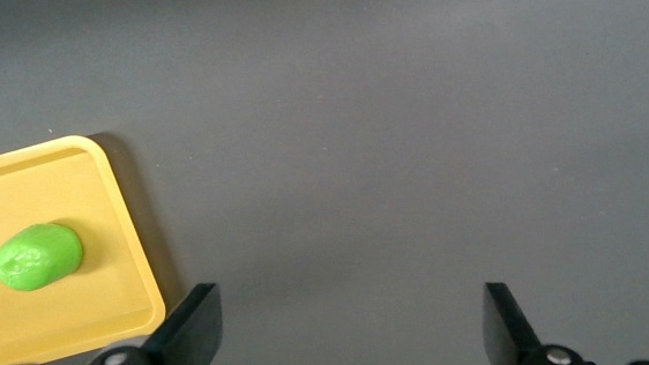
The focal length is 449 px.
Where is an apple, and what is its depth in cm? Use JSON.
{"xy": [41, 258], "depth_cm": 50.6}
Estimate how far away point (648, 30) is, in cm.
53.9
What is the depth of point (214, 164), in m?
0.56
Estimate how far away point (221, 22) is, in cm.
52.7
